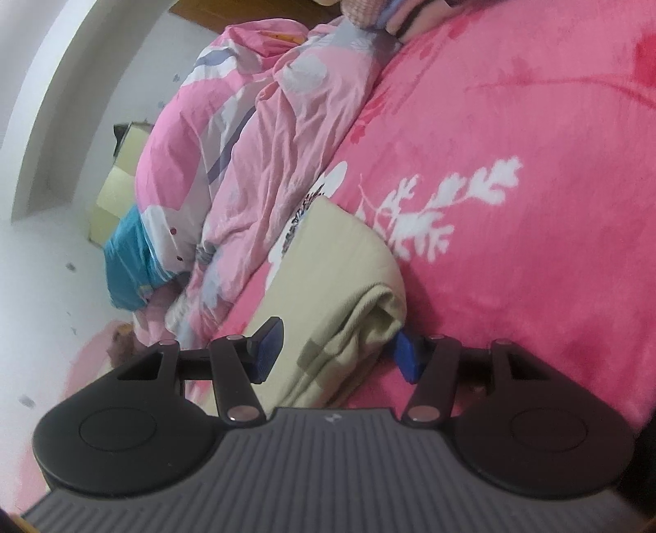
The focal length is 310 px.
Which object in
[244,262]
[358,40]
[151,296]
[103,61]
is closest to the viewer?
[358,40]

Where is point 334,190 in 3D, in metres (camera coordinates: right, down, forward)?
(0.001, -0.086, 0.414)

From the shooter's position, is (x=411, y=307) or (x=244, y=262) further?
(x=244, y=262)

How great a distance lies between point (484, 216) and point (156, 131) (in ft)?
2.831

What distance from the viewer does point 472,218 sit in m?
0.133

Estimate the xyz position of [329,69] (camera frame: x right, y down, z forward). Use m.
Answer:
(-0.008, -0.359, 0.524)

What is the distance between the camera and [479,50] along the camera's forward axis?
8.03 inches

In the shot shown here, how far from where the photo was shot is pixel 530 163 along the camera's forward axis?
0.113 m

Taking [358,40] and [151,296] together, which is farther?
[151,296]

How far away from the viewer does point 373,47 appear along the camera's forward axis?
48.3cm

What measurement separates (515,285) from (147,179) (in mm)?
898

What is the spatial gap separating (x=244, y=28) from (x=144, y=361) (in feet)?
3.004

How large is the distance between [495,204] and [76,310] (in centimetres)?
216.2

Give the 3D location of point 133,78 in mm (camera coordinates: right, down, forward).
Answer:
(-1771, -1552, 1965)

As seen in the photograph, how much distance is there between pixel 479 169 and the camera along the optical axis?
0.468ft

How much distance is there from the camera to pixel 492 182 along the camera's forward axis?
5.15 inches

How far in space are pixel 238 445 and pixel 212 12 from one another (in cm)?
270.3

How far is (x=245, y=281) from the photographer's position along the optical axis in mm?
638

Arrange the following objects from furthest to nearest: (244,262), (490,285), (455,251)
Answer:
(244,262)
(455,251)
(490,285)

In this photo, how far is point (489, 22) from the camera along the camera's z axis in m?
0.208

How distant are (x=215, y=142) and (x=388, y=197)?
60.6cm

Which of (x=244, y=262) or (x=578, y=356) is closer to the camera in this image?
(x=578, y=356)

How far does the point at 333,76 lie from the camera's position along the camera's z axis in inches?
20.49
